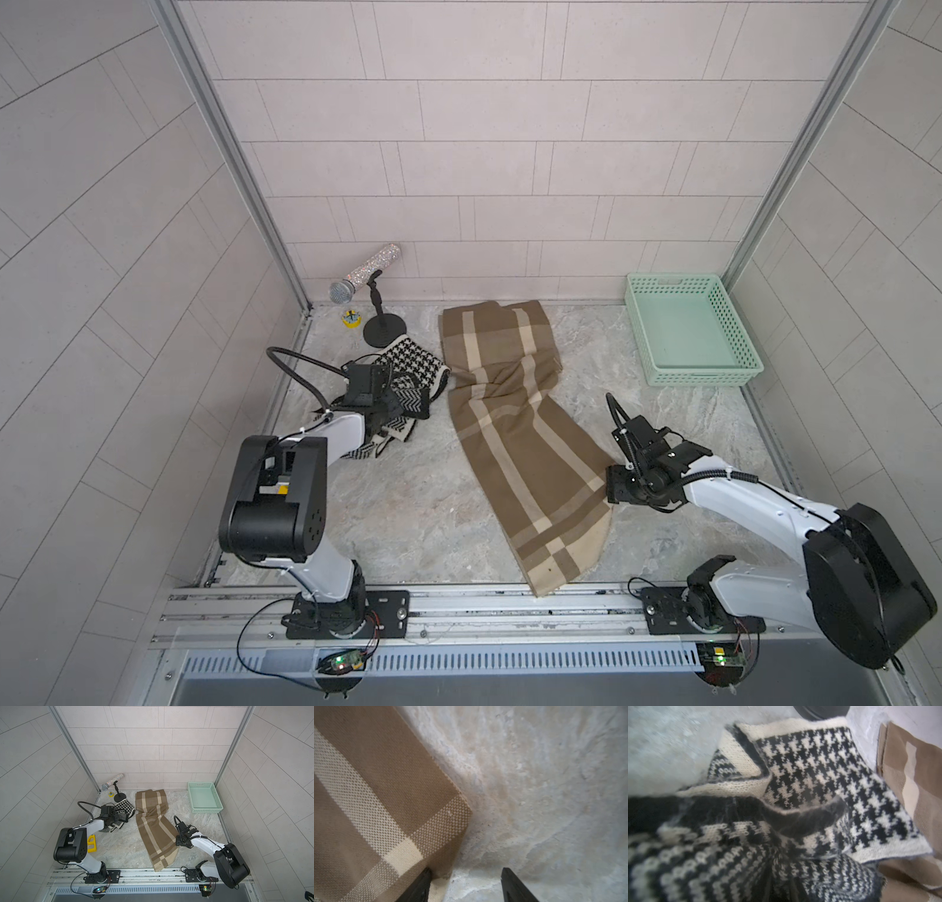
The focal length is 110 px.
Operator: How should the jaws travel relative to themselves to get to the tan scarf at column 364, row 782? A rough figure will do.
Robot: 8 cm left, 7 cm up, 2 cm forward.
